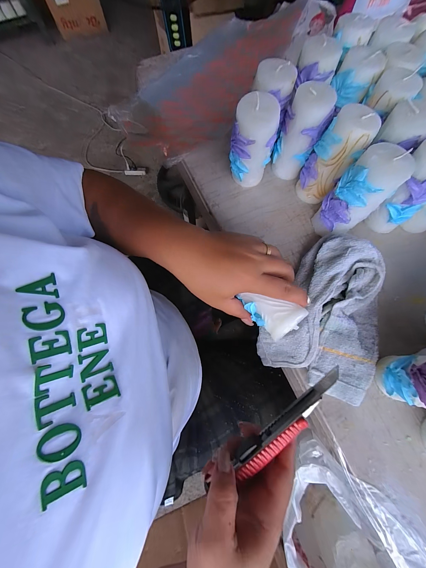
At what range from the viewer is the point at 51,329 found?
0.15 m

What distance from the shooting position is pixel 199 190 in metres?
0.35

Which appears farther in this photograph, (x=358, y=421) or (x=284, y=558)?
(x=284, y=558)

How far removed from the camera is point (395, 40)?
0.29 meters

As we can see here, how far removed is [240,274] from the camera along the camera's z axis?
21.3 centimetres

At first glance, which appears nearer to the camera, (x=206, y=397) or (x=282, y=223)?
(x=282, y=223)

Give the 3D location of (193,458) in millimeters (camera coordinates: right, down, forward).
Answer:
(-29, 265, 346)

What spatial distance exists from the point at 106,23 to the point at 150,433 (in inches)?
99.65

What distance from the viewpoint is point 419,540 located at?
0.22m

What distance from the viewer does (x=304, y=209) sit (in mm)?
335

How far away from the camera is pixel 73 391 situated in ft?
0.52

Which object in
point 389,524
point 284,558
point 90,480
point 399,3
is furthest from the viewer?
point 399,3

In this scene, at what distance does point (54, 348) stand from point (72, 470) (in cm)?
7.4

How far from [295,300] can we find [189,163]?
277 mm

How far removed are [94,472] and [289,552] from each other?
0.31 m

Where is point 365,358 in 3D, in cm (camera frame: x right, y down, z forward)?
(17.0, 8.3, 25.5)

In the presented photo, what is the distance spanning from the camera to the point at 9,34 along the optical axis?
154.7 cm

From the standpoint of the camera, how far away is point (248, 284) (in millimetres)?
219

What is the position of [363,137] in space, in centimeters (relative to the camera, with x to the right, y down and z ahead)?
(16.1, -15.7, 24.4)

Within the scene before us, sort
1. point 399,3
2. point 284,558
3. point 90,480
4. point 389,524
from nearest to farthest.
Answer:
1. point 90,480
2. point 389,524
3. point 284,558
4. point 399,3

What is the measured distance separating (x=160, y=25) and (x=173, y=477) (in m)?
2.00

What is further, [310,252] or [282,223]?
[282,223]

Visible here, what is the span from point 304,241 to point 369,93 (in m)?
0.20
